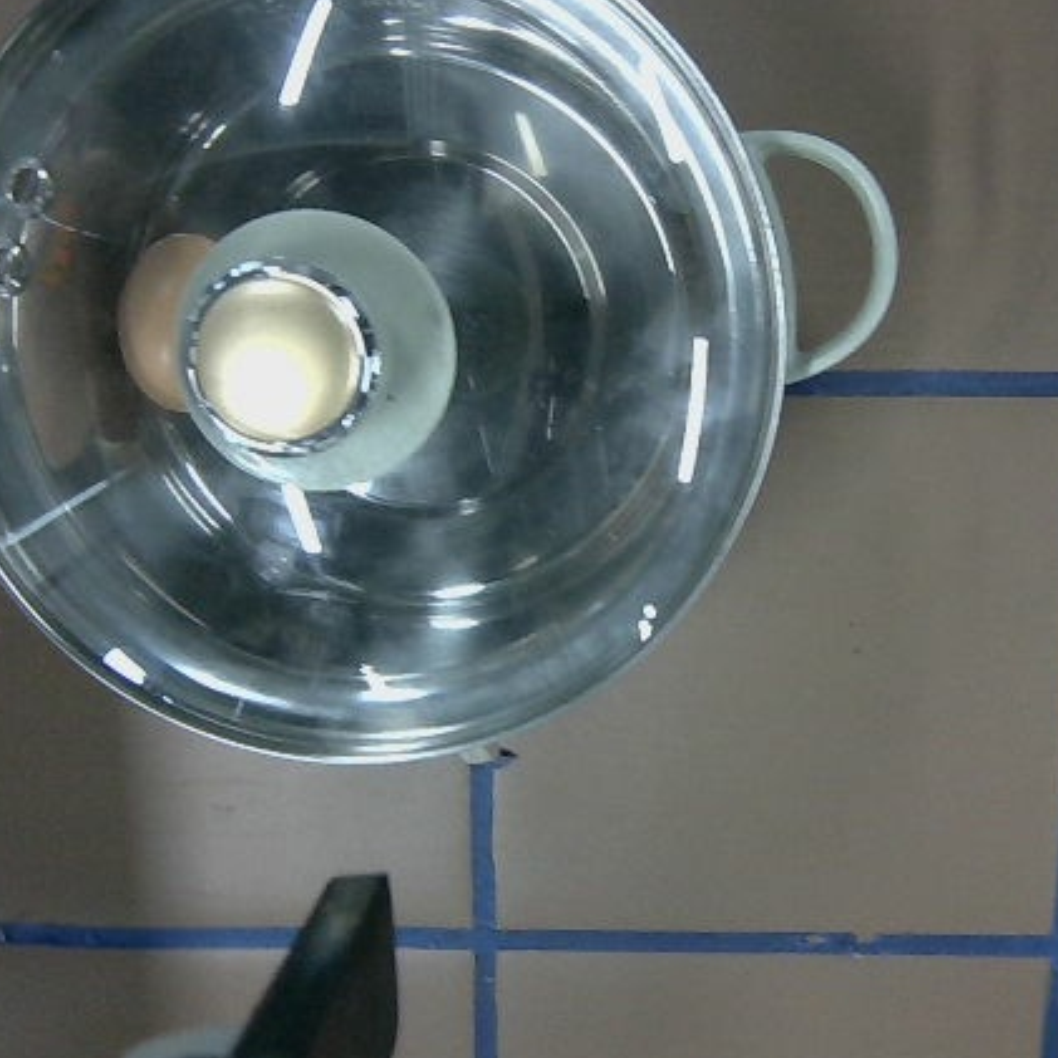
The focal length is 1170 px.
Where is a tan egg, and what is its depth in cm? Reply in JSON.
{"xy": [154, 295], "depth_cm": 38.0}
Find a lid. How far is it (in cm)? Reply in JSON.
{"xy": [338, 139], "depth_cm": 40.1}
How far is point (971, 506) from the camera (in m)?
0.463
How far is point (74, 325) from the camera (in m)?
0.364
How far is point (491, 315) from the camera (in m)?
0.413
